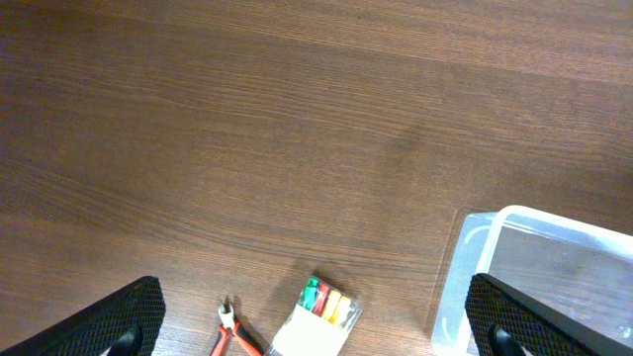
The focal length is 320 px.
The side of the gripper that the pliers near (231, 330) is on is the left.
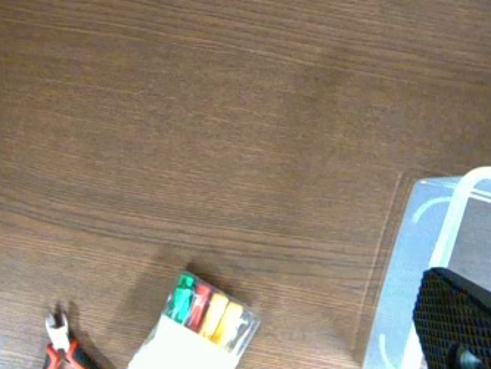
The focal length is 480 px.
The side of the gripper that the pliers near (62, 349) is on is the left.
